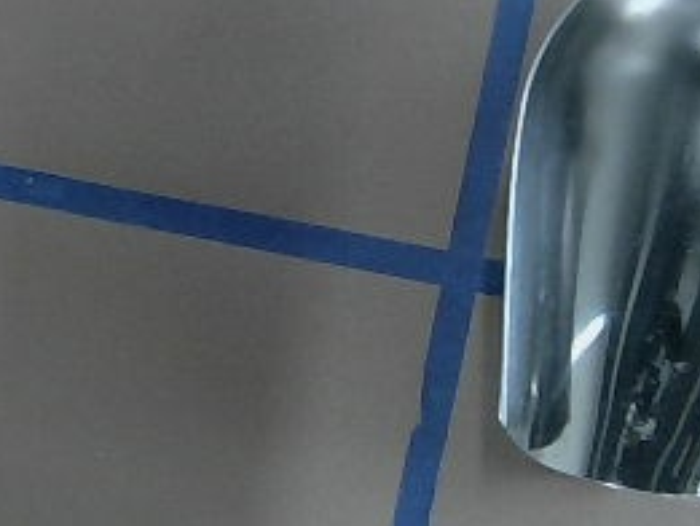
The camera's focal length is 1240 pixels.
Does the point at (4,57) lie beyond 80 centimetres of the camera?
no
How far from the camera would you say the point at (548,135) is? (in cm) Don't use digits.
thirty-two centimetres
Where along the depth axis is the point at (564,216), counting from the camera? (in cm) Don't use digits.
thirty-two centimetres
Could you estimate how far the point at (596,328) is from the camera? (in cm) Don't use digits.
thirty-three centimetres
Camera-to-point at (264,1) range? (in cm) Don't use digits.
thirty-five centimetres
